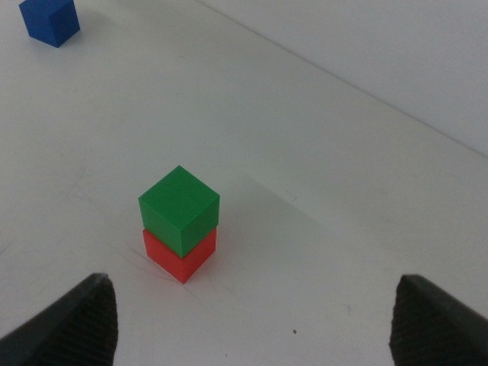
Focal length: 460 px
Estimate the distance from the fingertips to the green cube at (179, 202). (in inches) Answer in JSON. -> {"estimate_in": 10.7}
